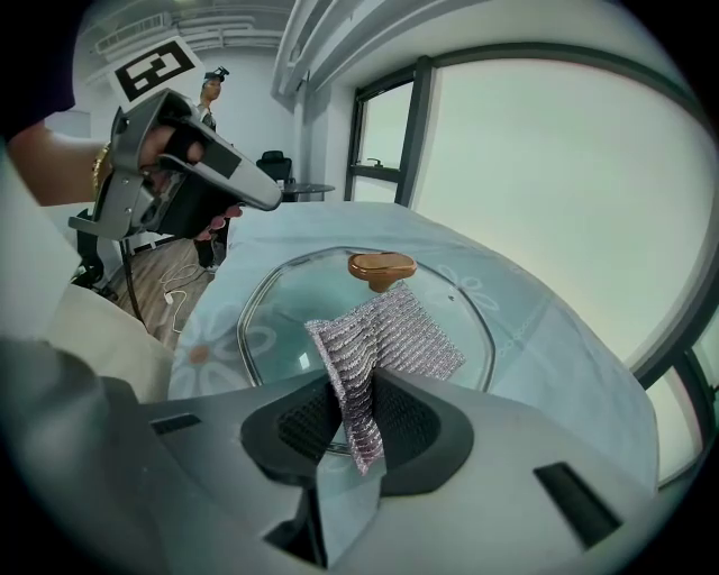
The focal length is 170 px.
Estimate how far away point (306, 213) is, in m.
0.525
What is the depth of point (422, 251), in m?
0.384
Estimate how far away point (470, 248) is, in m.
0.455
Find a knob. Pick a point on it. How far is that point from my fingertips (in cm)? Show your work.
Where the fingertips would meet: at (346, 366), depth ≈ 10.7 cm
Knob: at (383, 266), depth ≈ 16.1 cm
Forward = object depth - fingertip depth = 16.1 - 10.7 = 5.4 cm
Right of the fingertips ≈ 3.2 cm
Down from the fingertips ≈ -7.2 cm
Straight-line distance = √(forward² + right² + down²) = √(5.4² + 3.2² + (-7.2)²) = 9.6 cm
